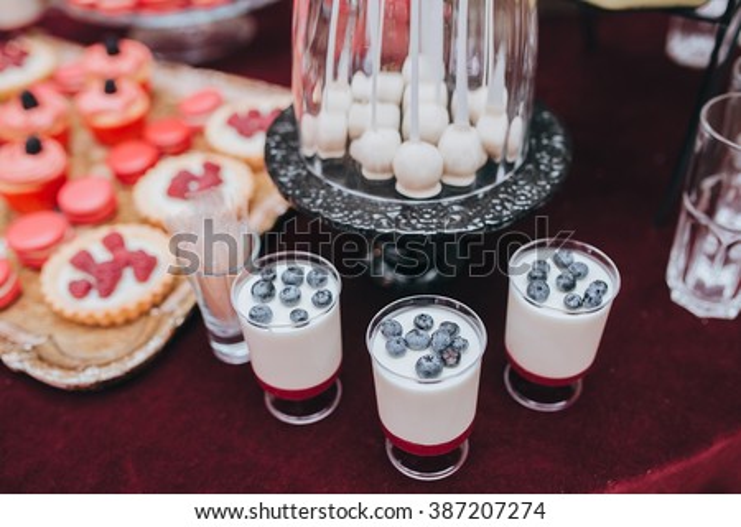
How far back from the lens is the white cake pop seen at <461, 153>, in cm? No need to be exact.

65 centimetres

Please, the length of the white cake pop seen at <461, 153>, in cm? No need to be exact.

3 centimetres

How wide is the panna cotta dessert seen at <427, 374> from the gripper's point of view, in cm? No need to be exact.

5 centimetres

How big is the panna cotta dessert seen at <427, 374> along its longest side, in cm? No need to be exact.

9 centimetres

I'm trying to tell which is farther from the camera, the macaron seen at <37, 236> or the panna cotta dessert seen at <427, 374>.

the macaron

narrower than 10 centimetres, the tartlet with pink topping seen at <109, 275>?

yes

So how far is the white cake pop seen at <461, 153> from the panna cotta dessert seen at <427, 374>, in cm? No need to be exact.

14 centimetres

